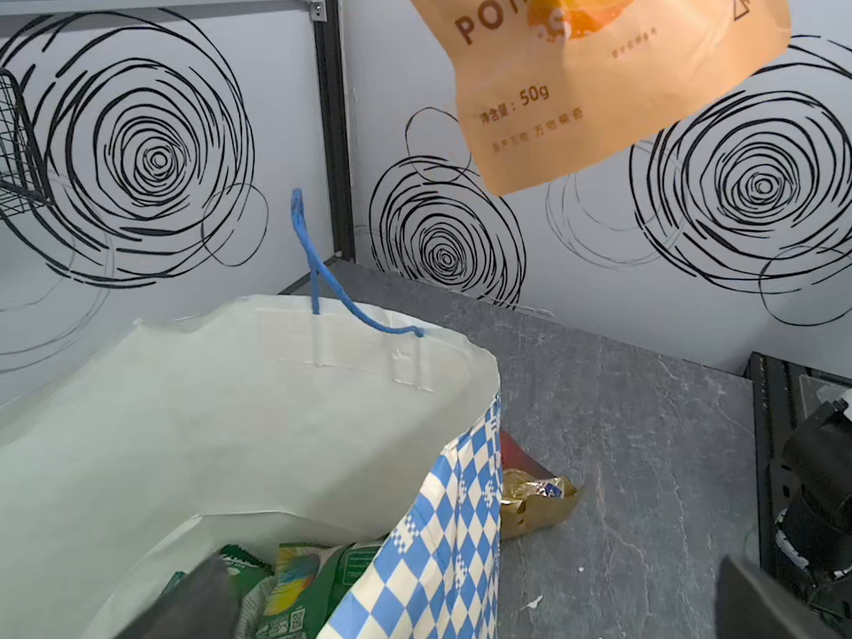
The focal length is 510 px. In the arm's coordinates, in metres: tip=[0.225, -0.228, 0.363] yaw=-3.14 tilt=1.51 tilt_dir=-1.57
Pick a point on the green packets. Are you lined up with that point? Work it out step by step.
Green packets: pixel (297, 582)
Where the gripper would land if lowered straight down: below the picture
Error right in the picture ≈ -0.124 m
Error up in the picture ≈ 0.176 m
Picture right, in the arm's axes = (cos(yaw), sin(yaw)) = (cos(-3.14), sin(-3.14)) = (-1.000, -0.002)
Picture up, in the arm's axes = (-sin(yaw), cos(yaw)) = (0.002, -1.000)
Move = error right × picture right + error up × picture up = -0.124 × (-1.000, -0.002) + 0.176 × (0.002, -1.000) = (0.124, -0.176) m
Goal = tip + move = (0.225, -0.228) + (0.124, -0.176) = (0.349, -0.404) m
Length of the move = √(0.124² + (-0.176)²) = 0.215 m
Lined up (within 0.02 m)? 0.215 ≥ 0.02, so no
